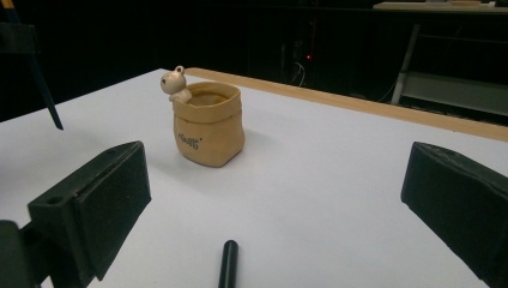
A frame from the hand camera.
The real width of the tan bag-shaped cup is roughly 8 centimetres.
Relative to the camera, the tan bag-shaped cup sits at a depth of 27 centimetres.
